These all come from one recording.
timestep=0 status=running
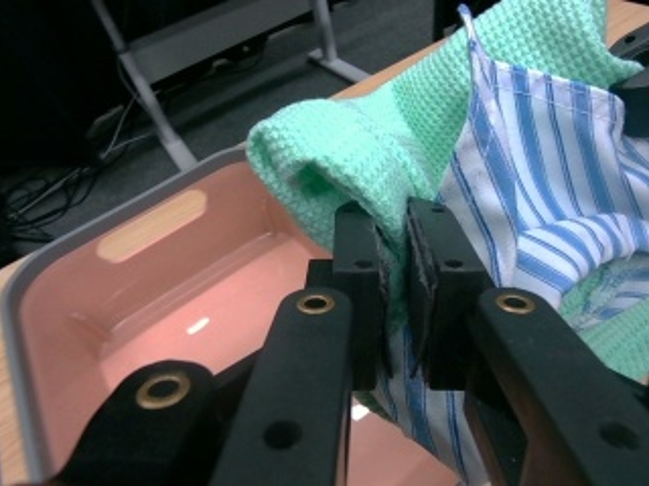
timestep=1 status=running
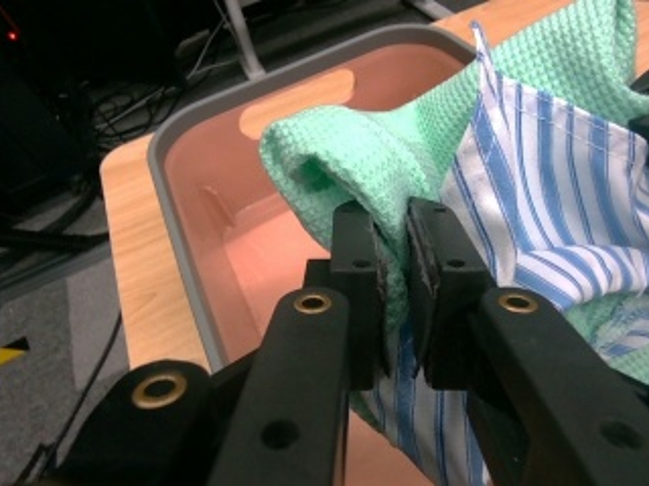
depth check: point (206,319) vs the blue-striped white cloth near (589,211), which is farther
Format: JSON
{"result": "point (206,319)"}
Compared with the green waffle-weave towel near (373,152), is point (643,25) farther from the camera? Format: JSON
{"result": true}
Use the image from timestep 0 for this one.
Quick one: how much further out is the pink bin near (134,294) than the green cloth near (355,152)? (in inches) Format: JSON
{"result_in": 9.6}
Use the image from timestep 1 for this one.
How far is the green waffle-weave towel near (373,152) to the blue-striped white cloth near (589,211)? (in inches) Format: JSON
{"result_in": 2.7}
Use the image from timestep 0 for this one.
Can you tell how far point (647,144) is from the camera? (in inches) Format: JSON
{"result_in": 5.1}
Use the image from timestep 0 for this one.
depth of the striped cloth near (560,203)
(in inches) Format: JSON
{"result_in": 4.5}
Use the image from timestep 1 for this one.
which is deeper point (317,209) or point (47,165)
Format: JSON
{"result": "point (47,165)"}
